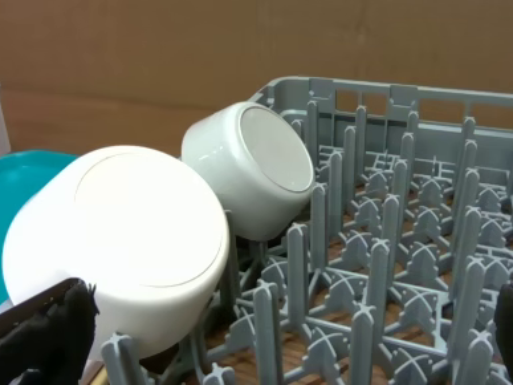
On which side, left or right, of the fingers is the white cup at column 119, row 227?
From what I can see, left.
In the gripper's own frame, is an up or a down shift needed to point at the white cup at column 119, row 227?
Shift down.
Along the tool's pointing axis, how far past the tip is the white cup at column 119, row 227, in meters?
Approx. 0.105 meters.
